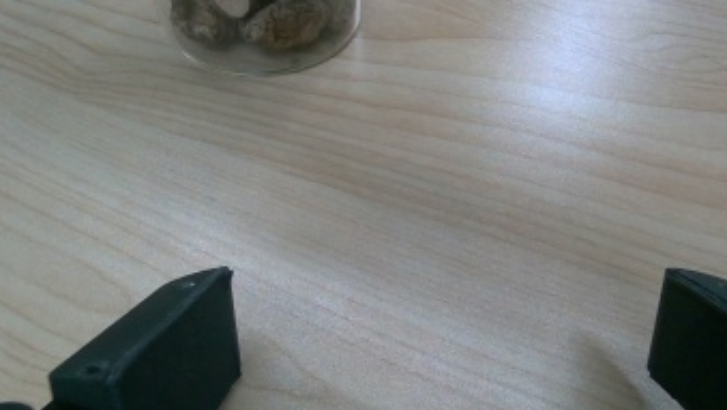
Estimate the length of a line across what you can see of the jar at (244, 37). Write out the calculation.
Physical size ≈ 5.3 cm
Endpoints: (174, 37), (350, 37)
Size in pixels = 350 − 174 = 176 px
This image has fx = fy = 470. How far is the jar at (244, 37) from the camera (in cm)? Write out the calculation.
Distance = focal length × physical size ÷ size in pixels = 470 × 5.3 ÷ 176 = 14.2 cm
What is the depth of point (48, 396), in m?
0.09
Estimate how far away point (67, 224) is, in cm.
11.2
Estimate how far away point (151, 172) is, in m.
0.12
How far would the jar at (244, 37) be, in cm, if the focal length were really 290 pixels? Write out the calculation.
Distance = focal length × physical size ÷ size in pixels = 290 × 5.3 ÷ 176 = 8.7 cm
